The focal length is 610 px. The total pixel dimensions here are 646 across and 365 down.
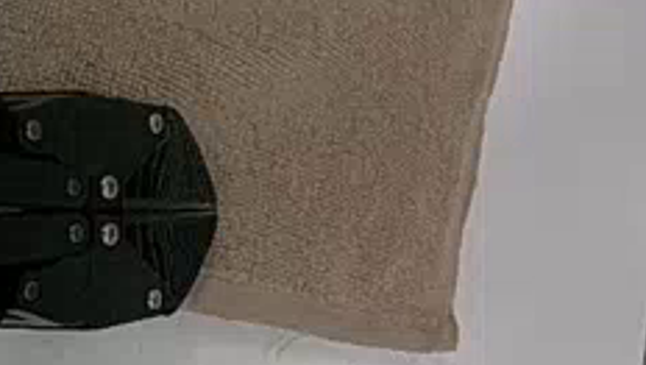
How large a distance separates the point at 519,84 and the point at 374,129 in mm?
104

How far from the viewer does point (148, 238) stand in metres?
0.180

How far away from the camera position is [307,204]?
23.2 centimetres

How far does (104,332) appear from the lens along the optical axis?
0.200 m

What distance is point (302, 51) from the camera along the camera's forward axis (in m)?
0.234

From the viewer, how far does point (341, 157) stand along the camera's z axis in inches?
9.50

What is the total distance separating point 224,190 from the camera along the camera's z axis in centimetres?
21.6

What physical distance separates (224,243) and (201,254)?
18mm

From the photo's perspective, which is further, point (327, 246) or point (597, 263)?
point (597, 263)

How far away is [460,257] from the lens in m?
0.277

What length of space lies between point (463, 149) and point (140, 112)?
14.7cm

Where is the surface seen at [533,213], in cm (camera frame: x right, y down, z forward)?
(11.1, 1.6, 30.7)

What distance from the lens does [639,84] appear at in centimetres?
36.5

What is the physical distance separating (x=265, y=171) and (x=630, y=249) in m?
0.248

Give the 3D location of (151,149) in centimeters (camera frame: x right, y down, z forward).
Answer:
(-4.8, -0.9, 18.4)

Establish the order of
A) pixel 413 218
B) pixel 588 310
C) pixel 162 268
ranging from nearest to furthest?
pixel 162 268 < pixel 413 218 < pixel 588 310

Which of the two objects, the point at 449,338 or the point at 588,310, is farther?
the point at 588,310

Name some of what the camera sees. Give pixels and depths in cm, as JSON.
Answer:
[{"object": "cloth", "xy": [360, 151], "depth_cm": 24.6}]
